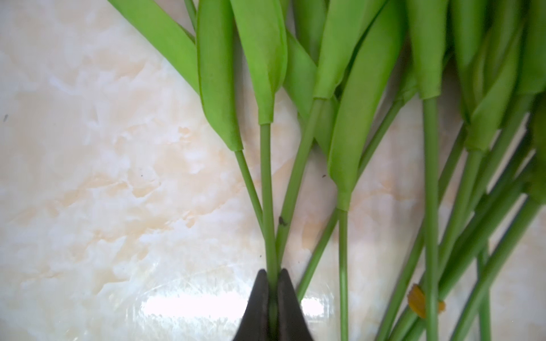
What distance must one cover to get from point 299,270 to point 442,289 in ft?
0.239

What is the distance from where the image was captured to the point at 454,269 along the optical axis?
9.4 cm

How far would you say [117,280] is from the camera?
0.127 m

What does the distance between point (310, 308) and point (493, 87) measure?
0.135 metres

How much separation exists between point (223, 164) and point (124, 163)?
0.064 meters

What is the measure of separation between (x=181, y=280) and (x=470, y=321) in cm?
17.1

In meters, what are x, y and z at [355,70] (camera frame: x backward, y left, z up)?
(-0.083, -0.036, 0.041)

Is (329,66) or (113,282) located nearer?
(329,66)

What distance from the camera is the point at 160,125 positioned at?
11.8 cm

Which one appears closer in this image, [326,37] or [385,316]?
[326,37]

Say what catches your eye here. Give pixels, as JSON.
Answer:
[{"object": "thin green stem", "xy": [268, 192]}]

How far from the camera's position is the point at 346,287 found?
0.377 ft

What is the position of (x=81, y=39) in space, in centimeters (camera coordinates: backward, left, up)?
(-11.8, 11.7, 7.6)

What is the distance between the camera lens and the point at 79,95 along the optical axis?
12.0cm

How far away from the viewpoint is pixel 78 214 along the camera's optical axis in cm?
12.5

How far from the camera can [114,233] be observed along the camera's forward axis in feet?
0.410

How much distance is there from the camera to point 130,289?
127 mm
